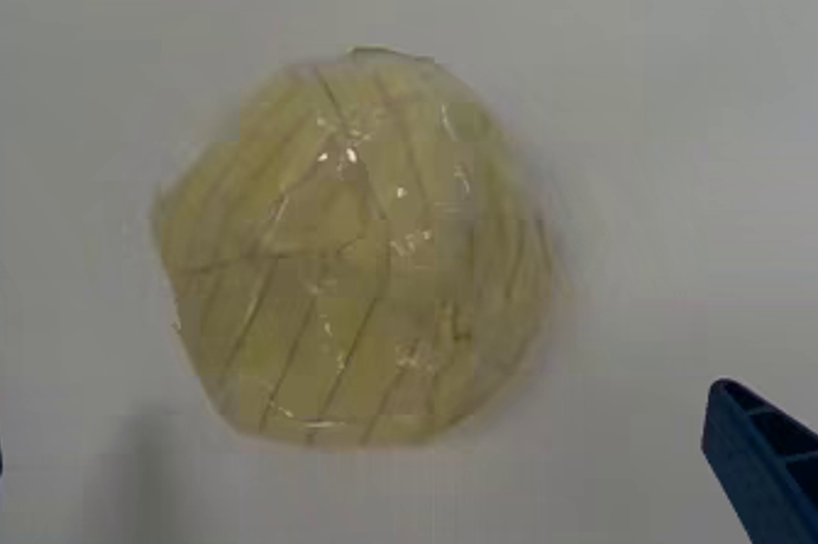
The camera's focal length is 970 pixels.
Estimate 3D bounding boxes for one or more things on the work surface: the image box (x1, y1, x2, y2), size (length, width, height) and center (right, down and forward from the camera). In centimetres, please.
yellow paper ball: [154, 49, 552, 446]; [6.0, 5.7, 6.3]; [-1.1, -0.1, 16.7] cm

